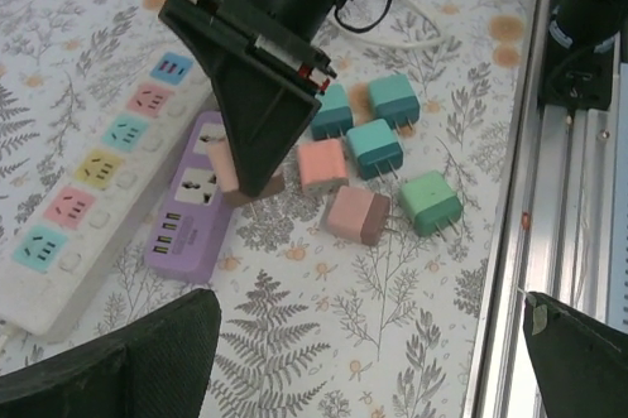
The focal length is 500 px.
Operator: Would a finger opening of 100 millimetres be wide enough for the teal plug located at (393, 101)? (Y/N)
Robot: Y
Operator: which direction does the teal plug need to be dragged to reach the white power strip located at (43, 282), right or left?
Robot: left
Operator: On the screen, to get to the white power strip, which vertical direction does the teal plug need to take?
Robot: down
